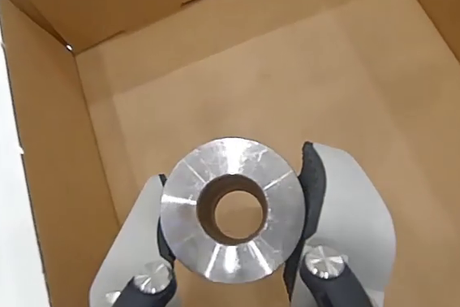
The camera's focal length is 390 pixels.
The real-world width of the short silver metal cylinder at (226, 166) is close to 3.9 centimetres.
Along the camera's viewing axis, the short silver metal cylinder at (226, 166) is 10.7 centimetres out.
